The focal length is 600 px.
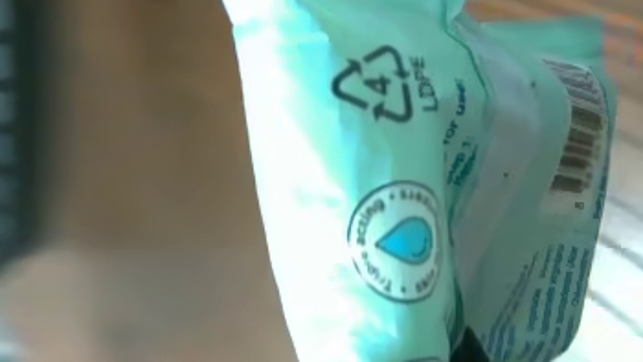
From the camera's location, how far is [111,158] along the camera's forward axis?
405 millimetres

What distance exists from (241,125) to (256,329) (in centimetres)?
10.5

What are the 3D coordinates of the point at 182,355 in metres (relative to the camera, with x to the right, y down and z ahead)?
(-0.084, 0.107, 0.379)

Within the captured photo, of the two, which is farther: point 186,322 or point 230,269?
point 186,322

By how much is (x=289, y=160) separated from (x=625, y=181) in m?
0.12

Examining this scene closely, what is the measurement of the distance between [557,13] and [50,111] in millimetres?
418

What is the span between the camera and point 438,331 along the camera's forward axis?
56mm

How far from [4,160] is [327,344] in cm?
50.1

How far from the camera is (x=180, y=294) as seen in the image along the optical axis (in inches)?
14.40

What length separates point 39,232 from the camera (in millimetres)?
553

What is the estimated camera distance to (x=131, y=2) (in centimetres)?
34.1

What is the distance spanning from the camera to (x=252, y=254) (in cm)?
29.7

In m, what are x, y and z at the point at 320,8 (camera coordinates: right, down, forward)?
(0.000, -0.016, 0.055)

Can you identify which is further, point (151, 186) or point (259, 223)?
point (151, 186)

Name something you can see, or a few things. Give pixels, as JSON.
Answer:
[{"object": "barcode", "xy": [581, 138]}]

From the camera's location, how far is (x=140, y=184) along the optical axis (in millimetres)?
378

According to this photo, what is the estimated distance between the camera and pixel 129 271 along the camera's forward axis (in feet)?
1.37

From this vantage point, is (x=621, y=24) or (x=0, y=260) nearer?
(x=621, y=24)
